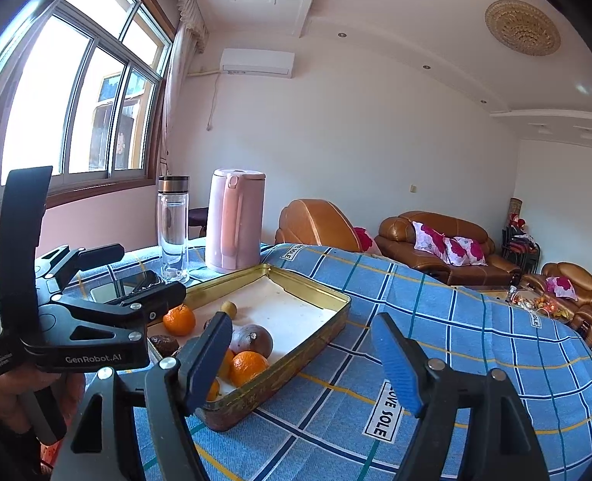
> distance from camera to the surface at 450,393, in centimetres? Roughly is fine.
roughly 6 centimetres
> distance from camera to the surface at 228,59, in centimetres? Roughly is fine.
roughly 190 centimetres
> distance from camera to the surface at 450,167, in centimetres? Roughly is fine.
roughly 266 centimetres
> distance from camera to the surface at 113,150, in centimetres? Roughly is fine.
roughly 124 centimetres
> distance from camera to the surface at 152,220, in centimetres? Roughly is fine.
roughly 195 centimetres
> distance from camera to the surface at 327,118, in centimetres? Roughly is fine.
roughly 237 centimetres
